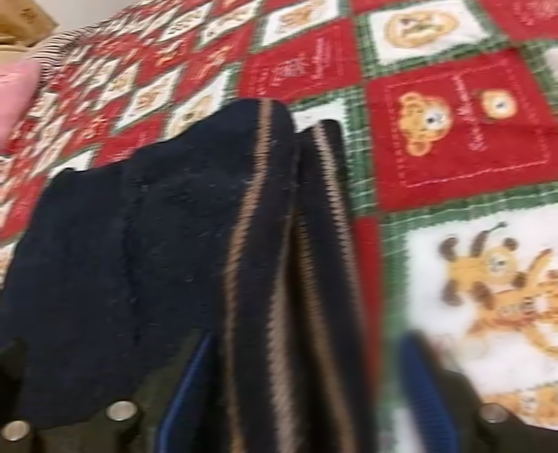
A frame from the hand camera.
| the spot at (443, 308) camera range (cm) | 13.2 |
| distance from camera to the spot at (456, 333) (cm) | 12.4 |
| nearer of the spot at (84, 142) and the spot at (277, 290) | spot at (277, 290) |
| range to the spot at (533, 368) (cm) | 10.4 |
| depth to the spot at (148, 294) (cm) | 13.5 |
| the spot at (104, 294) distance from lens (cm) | 14.7 |
